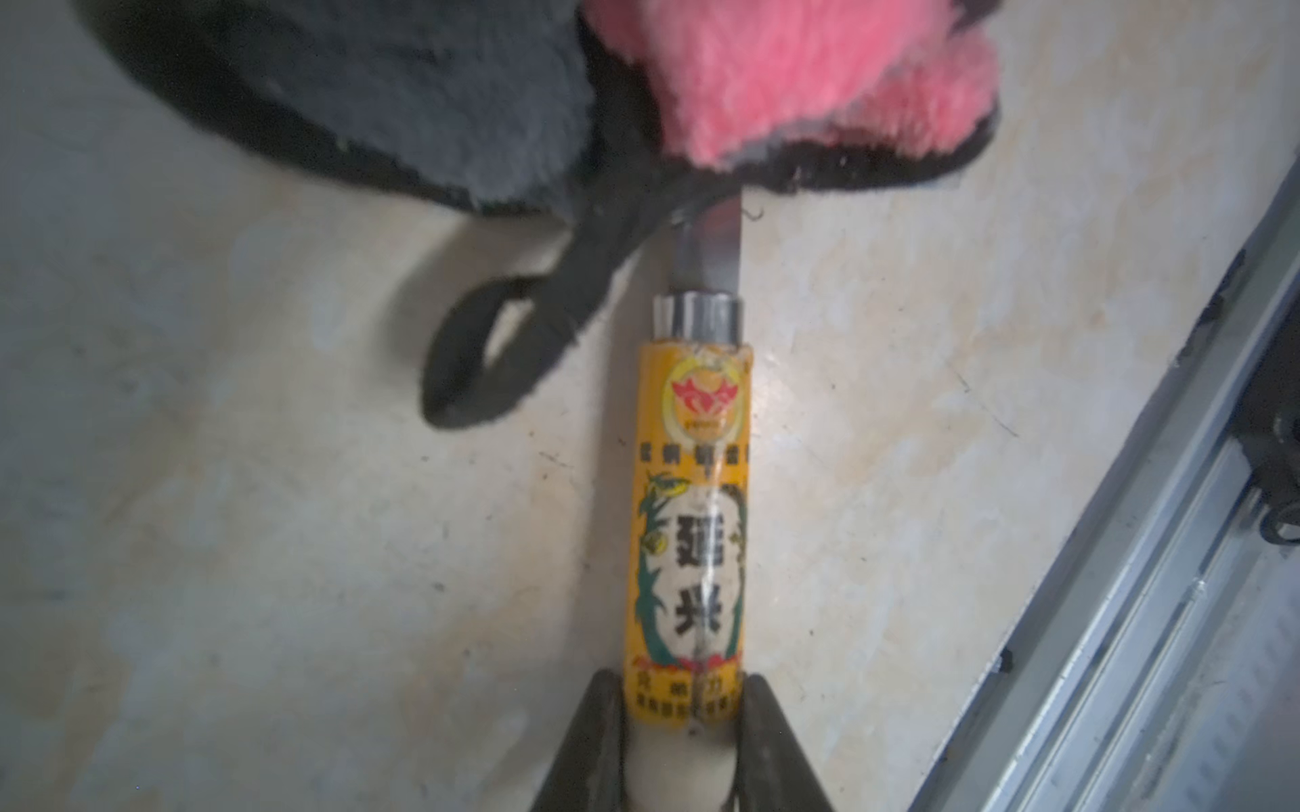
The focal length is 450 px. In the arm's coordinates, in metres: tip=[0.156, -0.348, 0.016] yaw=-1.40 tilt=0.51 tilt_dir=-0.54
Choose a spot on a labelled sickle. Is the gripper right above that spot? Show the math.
Labelled sickle: at (692, 534)
Going straight down, the gripper lands at: (665, 686)
Gap right in the image ≈ -0.002 m
Gap up in the image ≈ 0.036 m
Image right, in the arm's axes = (cos(yaw), sin(yaw)) = (cos(-1.40), sin(-1.40)) = (0.170, -0.985)
Image up, in the arm's axes = (-sin(yaw), cos(yaw)) = (0.985, 0.170)
Move = gap right * image right + gap up * image up = -0.002 * (0.170, -0.985) + 0.036 * (0.985, 0.170) = (0.035, 0.008) m
Goal = tip + move = (0.156, -0.348) + (0.035, 0.008) = (0.191, -0.340) m
Length of the move = sqrt(0.035^2 + 0.008^2) = 0.036 m
Lined up (within 0.02 m)? 0.036 >= 0.02, so no
